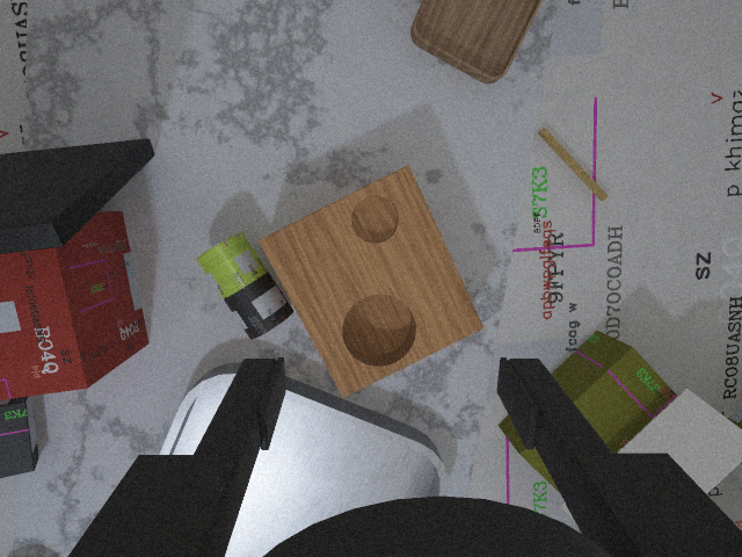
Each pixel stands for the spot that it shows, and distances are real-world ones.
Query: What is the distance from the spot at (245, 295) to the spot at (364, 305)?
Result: 7 centimetres
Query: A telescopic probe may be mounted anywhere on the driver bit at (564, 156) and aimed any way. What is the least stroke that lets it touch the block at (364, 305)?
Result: 10 centimetres
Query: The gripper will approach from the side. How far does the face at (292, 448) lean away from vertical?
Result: 90 degrees
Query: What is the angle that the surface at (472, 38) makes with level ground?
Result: 0 degrees
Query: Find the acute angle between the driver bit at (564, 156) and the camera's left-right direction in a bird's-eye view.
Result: 43 degrees
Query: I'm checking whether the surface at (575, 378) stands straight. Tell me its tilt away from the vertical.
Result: 0 degrees
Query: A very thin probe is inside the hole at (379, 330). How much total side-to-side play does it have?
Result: 5 centimetres
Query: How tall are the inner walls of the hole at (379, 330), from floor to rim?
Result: 2 centimetres
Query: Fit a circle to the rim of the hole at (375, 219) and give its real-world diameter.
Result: 3 centimetres
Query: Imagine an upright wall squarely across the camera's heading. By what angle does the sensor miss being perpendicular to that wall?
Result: 10 degrees
